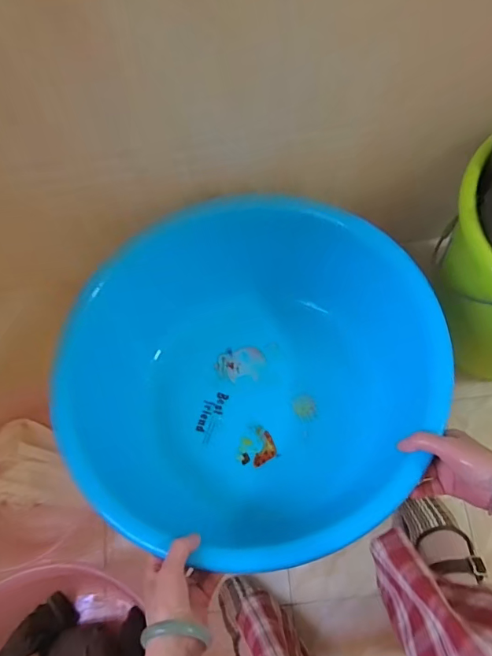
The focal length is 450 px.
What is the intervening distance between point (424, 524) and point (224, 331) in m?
0.437

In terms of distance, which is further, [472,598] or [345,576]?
[345,576]

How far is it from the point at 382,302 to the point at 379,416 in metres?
0.162

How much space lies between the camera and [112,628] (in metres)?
0.637

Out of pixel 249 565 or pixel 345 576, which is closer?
pixel 249 565

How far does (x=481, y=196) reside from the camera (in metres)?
0.576

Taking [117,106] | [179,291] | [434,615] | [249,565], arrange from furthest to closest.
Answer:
[179,291] > [117,106] > [249,565] > [434,615]

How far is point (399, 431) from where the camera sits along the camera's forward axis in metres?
0.608

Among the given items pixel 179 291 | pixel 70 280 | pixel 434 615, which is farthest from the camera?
pixel 70 280

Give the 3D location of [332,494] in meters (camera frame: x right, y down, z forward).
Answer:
(0.123, 0.237, 0.614)

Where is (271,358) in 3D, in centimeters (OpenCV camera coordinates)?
(4.3, 5.3, 73.9)

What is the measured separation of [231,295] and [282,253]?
0.103m

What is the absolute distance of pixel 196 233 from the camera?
2.349 feet

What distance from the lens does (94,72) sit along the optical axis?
0.554m

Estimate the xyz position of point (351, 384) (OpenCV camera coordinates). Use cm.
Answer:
(16.1, 8.8, 68.0)

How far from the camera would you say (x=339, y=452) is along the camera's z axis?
0.645 metres

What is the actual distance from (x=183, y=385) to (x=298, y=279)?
247 millimetres

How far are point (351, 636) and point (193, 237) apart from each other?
64.1 cm

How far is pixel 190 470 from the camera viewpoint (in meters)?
0.677

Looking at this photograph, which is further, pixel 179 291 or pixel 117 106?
pixel 179 291

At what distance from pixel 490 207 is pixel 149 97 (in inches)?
16.62

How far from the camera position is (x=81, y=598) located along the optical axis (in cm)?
69.5

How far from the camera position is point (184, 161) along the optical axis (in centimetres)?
66.6
